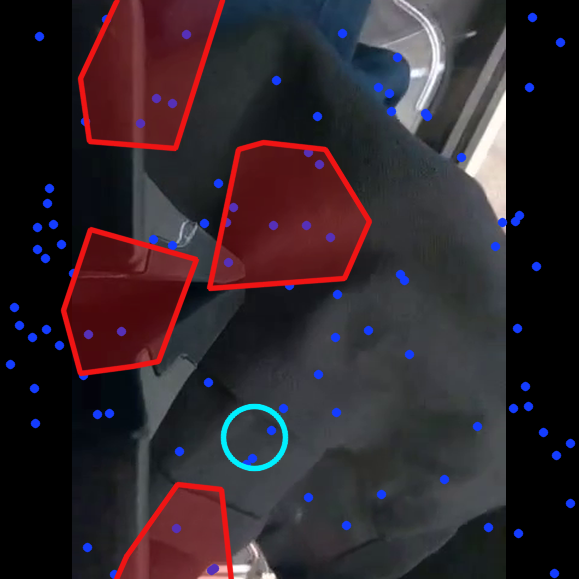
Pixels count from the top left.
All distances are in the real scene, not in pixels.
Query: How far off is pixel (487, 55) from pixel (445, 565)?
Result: around 1.308 metres
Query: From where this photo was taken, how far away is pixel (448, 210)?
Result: around 0.089 metres
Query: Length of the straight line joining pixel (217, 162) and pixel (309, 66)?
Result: around 0.034 metres
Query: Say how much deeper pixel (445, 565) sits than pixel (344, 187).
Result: around 1.029 metres
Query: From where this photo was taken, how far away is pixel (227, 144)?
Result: around 0.102 metres
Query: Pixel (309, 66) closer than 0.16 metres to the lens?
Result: yes
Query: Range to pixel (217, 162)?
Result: around 0.103 metres
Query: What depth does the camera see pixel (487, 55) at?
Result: around 0.194 metres
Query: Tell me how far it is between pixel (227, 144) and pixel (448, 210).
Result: around 0.059 metres
